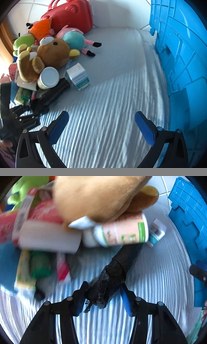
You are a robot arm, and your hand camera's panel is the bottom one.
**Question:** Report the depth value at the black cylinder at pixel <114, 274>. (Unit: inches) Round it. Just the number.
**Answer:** 4

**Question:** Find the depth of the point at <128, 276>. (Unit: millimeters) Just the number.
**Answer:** 118

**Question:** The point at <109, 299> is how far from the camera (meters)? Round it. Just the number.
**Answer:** 0.09

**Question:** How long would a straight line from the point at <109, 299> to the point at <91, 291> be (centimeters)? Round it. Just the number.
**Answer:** 2

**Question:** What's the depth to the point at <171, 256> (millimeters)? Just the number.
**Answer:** 144

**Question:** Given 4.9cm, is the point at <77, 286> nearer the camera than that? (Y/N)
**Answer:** N.

